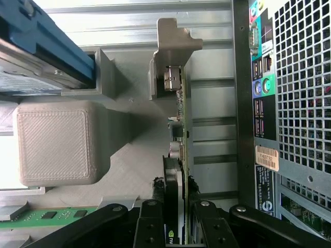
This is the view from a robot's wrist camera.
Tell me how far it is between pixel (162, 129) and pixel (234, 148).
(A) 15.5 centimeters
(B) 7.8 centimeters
B
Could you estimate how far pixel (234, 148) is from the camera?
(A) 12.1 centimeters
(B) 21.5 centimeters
B
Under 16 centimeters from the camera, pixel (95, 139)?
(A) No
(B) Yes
B
